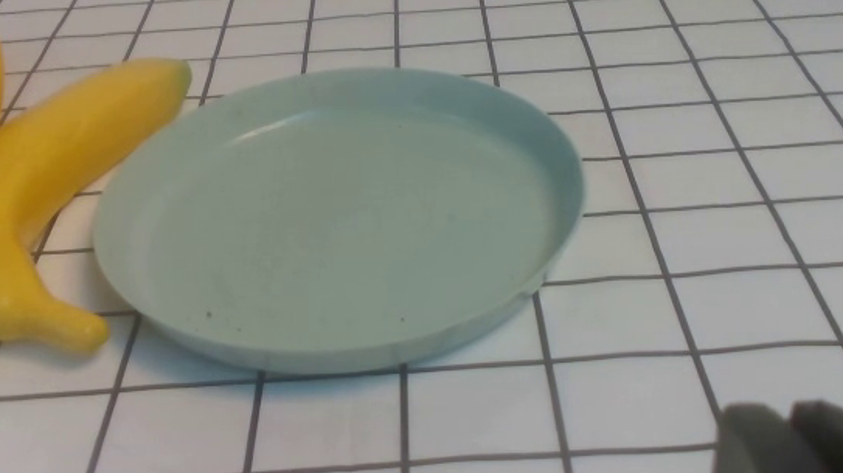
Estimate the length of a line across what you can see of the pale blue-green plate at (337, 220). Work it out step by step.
Real span ≈ 18.0 cm
Edges: (97, 221), (576, 221)
Span in the image = 576 − 97 = 479 px
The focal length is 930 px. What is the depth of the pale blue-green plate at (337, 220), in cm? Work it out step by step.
Depth = focal length × real span / span in the image = 930 × 18.0 / 479 = 34.9 cm
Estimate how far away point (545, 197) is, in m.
0.373
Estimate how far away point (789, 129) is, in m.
0.419
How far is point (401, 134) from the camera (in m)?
0.417
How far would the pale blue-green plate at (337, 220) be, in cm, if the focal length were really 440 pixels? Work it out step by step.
Depth = focal length × real span / span in the image = 440 × 18.0 / 479 = 16.5 cm
